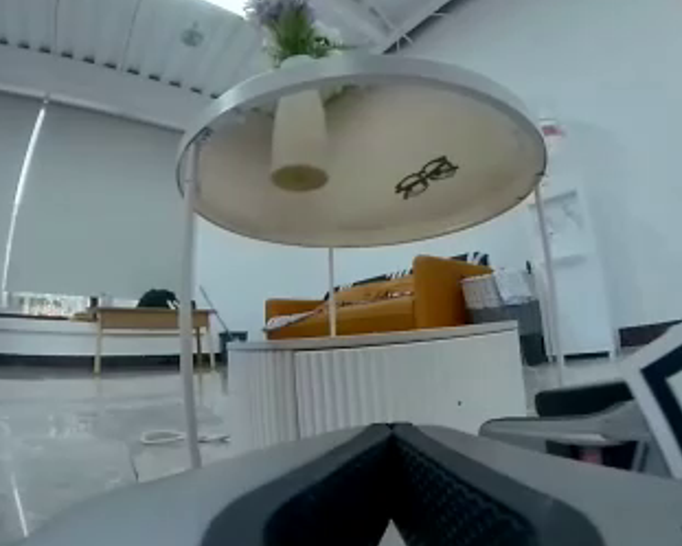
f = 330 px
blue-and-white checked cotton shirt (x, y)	no blue-and-white checked cotton shirt visible
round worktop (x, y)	(496, 156)
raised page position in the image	can't see any raised page
